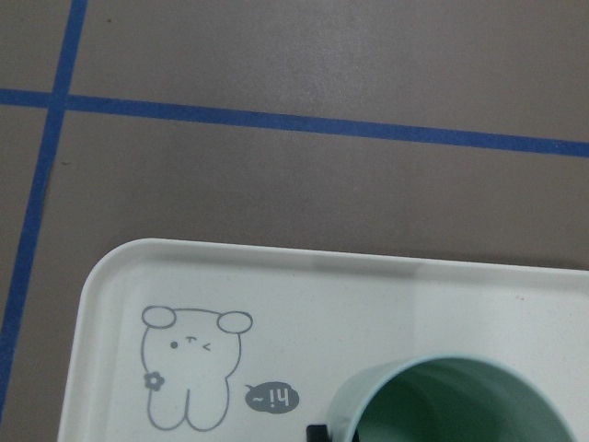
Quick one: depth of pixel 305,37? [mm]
273 millimeters

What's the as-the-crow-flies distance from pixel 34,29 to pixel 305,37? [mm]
169 millimeters

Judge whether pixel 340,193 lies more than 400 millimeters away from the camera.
nope

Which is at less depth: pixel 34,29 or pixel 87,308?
pixel 87,308

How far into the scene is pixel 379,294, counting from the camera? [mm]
240 millimeters

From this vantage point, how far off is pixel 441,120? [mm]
267 millimeters

